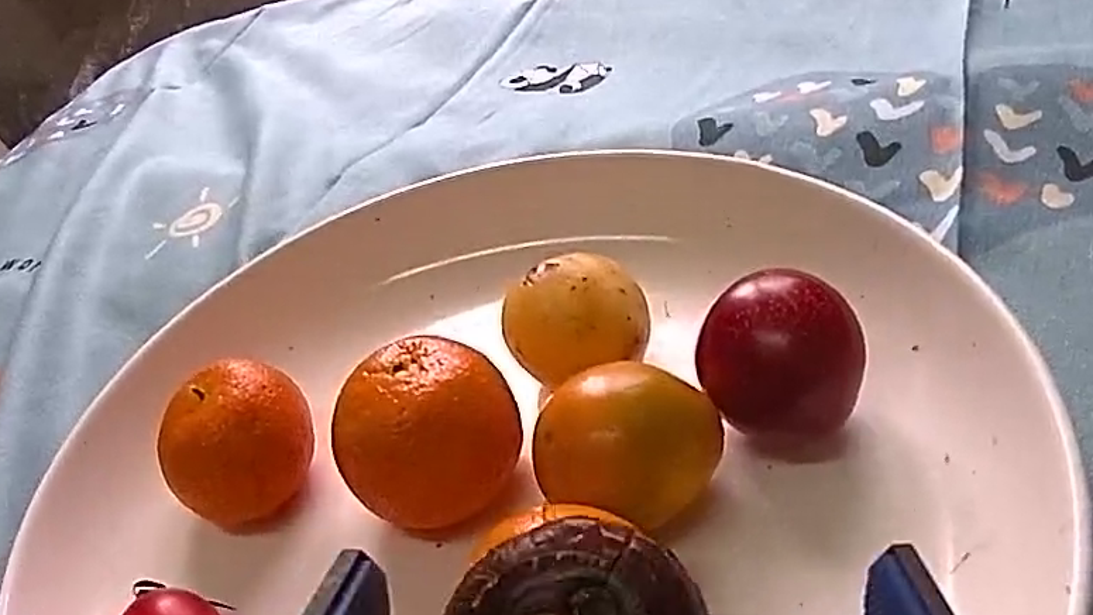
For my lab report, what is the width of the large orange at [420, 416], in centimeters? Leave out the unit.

4

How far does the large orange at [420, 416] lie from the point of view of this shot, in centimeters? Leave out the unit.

19

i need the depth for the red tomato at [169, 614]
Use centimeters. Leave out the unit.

16

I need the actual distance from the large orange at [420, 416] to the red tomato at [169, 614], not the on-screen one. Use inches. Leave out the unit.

3

